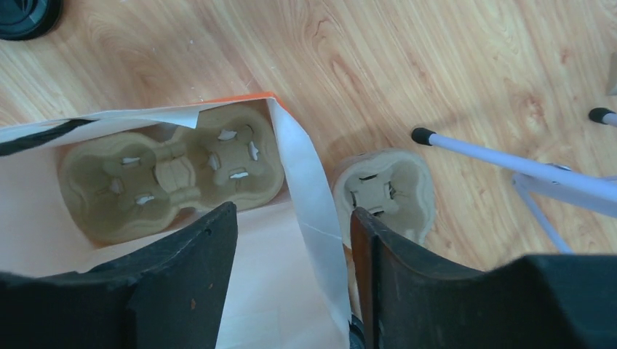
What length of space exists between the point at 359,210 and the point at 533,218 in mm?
424

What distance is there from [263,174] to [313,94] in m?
0.109

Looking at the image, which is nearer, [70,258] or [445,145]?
[70,258]

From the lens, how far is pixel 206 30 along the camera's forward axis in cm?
33.1

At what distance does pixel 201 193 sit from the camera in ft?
1.129

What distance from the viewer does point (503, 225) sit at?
0.428m

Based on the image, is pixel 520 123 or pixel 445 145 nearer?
pixel 445 145

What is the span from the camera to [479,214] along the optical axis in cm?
42.0

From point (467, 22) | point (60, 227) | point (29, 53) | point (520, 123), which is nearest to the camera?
point (60, 227)

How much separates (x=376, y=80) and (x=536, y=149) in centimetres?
24.2

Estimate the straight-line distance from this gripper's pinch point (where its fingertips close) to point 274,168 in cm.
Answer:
22.3

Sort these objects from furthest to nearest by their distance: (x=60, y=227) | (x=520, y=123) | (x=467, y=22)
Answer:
(x=520, y=123), (x=467, y=22), (x=60, y=227)

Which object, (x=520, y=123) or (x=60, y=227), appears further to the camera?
(x=520, y=123)

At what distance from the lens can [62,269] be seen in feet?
0.912

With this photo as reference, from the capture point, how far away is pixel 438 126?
15.26 inches

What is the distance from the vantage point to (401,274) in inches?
2.73

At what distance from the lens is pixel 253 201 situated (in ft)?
1.226

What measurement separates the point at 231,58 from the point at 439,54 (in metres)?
0.242

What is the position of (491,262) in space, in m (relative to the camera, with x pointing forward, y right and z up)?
(0.438, 0.263, -0.128)

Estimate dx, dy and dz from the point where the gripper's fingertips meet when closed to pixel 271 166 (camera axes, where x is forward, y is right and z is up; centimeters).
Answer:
(21.9, -3.4, 2.6)

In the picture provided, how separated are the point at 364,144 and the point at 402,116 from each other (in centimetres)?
5.8

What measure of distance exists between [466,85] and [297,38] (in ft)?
0.705

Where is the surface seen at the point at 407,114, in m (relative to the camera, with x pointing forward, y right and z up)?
(0.380, 0.125, 0.071)

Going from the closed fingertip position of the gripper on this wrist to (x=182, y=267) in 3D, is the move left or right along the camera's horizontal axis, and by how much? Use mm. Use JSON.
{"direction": "left", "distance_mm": 27}

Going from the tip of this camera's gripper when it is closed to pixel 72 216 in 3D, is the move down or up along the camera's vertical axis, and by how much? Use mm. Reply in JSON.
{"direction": "down", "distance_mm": 25}

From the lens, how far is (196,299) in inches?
3.73

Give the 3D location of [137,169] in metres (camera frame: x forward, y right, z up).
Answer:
(0.342, -0.185, 0.004)
